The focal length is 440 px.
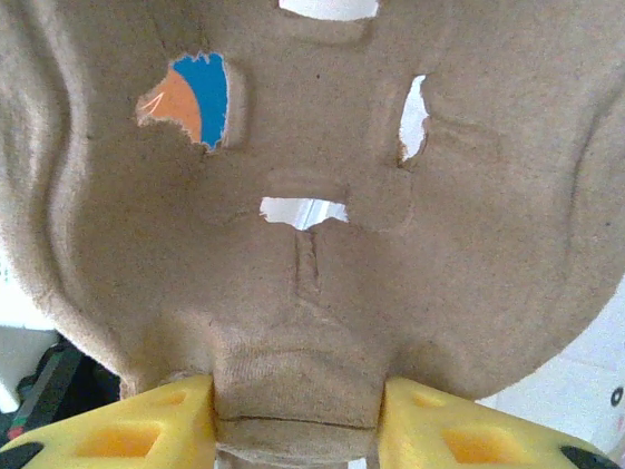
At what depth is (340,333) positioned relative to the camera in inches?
3.30

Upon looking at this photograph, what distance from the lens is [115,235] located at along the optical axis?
0.08 meters

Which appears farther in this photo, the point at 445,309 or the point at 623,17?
the point at 445,309

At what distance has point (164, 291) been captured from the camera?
0.09 m

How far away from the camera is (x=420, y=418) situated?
2.84 inches

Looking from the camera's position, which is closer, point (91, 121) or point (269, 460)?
point (91, 121)

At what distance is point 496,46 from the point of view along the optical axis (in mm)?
81

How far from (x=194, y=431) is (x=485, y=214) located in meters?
0.07

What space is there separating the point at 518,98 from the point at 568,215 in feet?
0.08

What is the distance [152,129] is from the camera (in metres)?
0.08

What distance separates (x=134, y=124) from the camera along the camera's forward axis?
0.08m

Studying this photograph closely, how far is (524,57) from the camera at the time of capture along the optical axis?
7.9 centimetres

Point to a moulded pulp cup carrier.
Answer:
[306,196]

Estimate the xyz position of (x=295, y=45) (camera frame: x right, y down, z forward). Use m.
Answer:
(-0.004, -0.039, 0.091)

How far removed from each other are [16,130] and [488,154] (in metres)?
0.08

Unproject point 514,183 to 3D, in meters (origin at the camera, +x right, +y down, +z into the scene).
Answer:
(0.038, -0.010, 0.084)

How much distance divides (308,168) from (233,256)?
0.087ft
